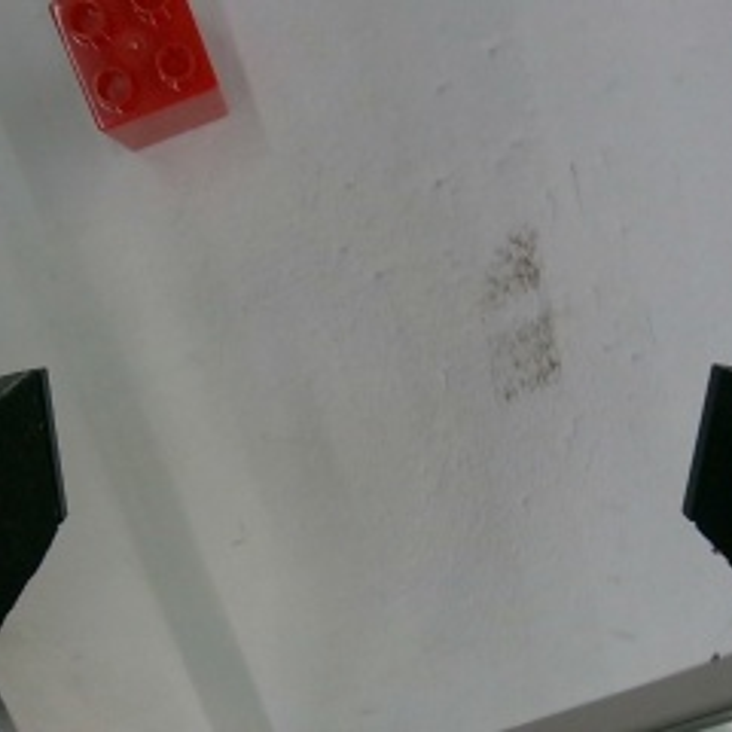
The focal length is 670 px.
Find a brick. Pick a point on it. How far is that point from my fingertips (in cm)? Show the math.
Where the fingertips would meet: pixel (353, 404), depth ≈ 11.2 cm
Brick: pixel (135, 62), depth ≈ 16.0 cm
Ahead = object depth − fingertip depth = 16.0 − 11.2 = 4.8 cm
Right of the fingertips ≈ -4.9 cm
Down from the fingertips ≈ -8.0 cm
Straight-line distance = √(ahead² + right² + down²) = √(4.8² + (-4.9)² + (-8.0)²) = 10.5 cm
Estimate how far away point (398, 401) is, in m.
0.22
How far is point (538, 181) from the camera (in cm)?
21.3
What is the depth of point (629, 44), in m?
0.21
